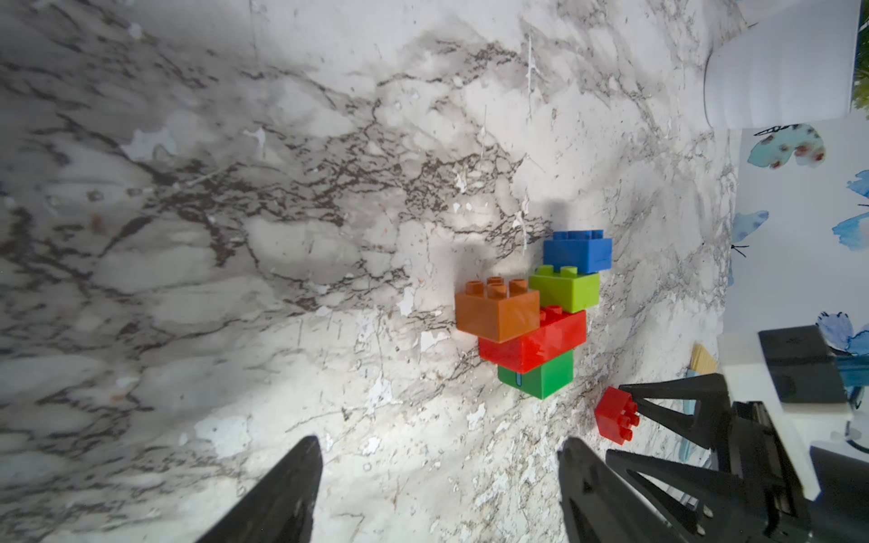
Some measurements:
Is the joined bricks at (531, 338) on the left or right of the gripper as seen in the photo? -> For the joined bricks at (531, 338), it's right.
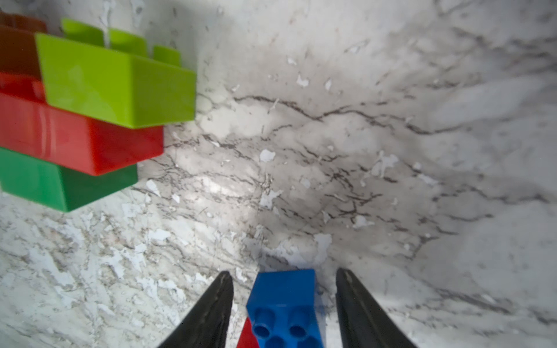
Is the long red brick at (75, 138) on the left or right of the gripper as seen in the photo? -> For the long red brick at (75, 138), it's left.
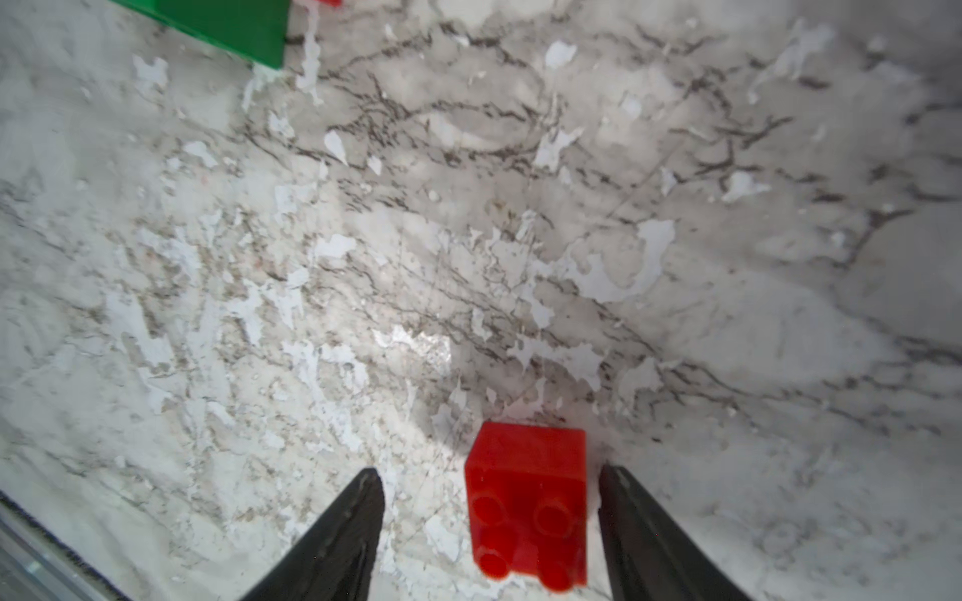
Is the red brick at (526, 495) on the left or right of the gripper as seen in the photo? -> For the red brick at (526, 495), it's right.
